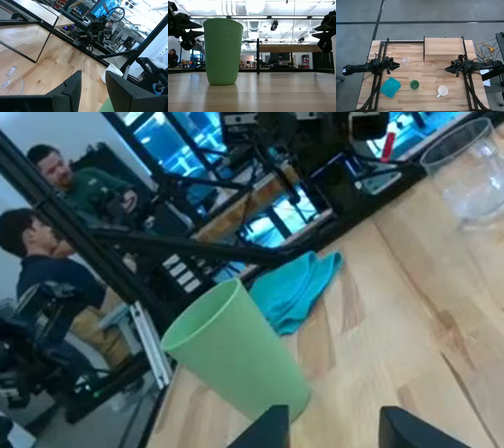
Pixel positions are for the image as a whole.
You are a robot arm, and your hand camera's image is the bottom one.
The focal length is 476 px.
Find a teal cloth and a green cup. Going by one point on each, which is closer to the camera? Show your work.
Teal cloth: at (292, 288), depth ≈ 63.7 cm
Green cup: at (238, 354), depth ≈ 38.2 cm
Compare the depths: 38.2 < 63.7
Closer to the camera: green cup
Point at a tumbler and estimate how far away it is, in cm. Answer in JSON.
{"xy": [475, 172], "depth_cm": 44.8}
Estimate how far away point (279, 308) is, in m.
0.612
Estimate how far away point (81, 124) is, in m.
3.682
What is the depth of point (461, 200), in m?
0.476
